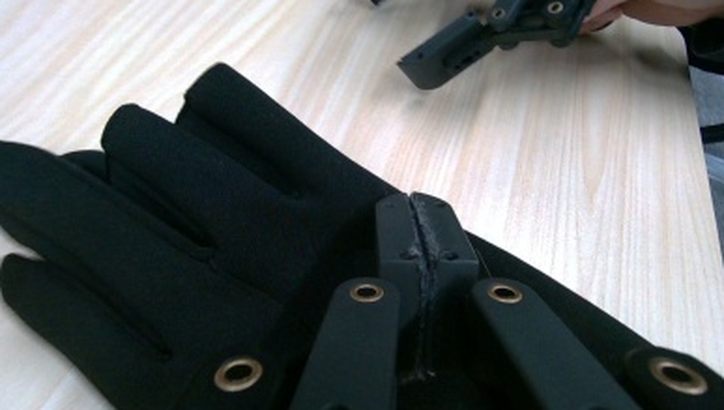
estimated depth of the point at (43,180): 13.4 cm
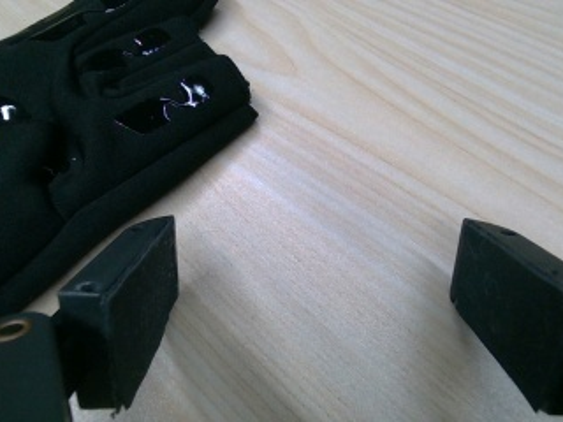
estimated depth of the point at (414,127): 13.6 cm
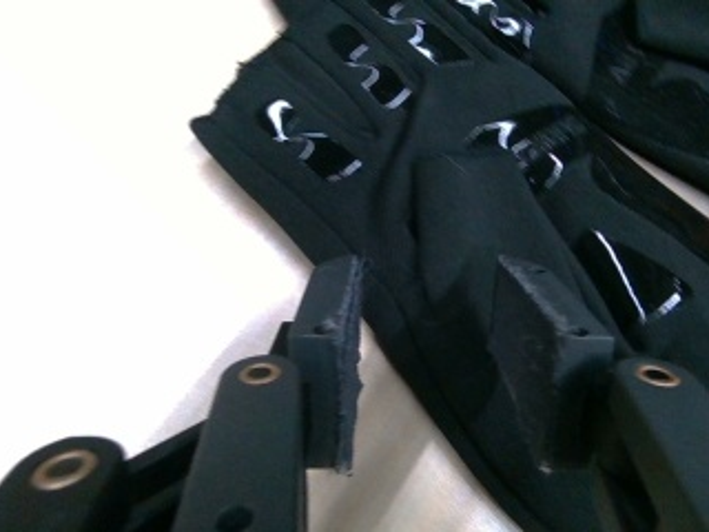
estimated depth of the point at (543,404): 7.4 cm
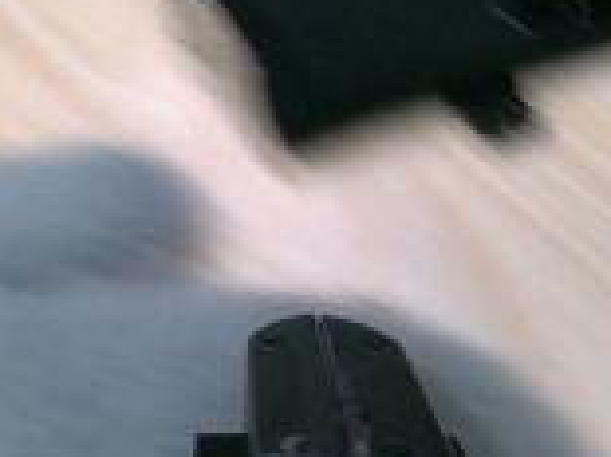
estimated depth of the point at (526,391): 14.4 cm
